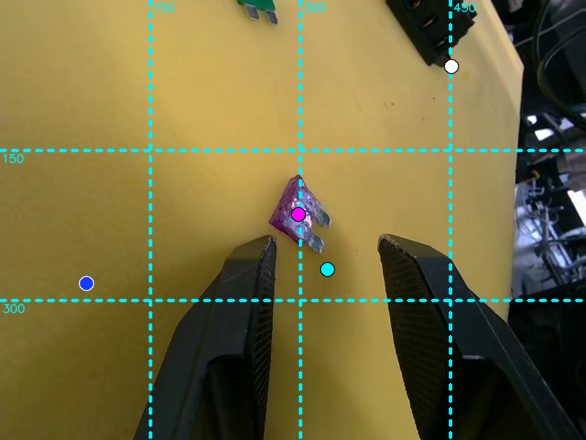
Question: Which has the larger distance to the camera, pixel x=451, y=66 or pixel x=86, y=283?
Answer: pixel x=451, y=66

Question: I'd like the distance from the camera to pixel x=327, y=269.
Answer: about 114 mm

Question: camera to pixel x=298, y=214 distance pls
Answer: about 108 mm

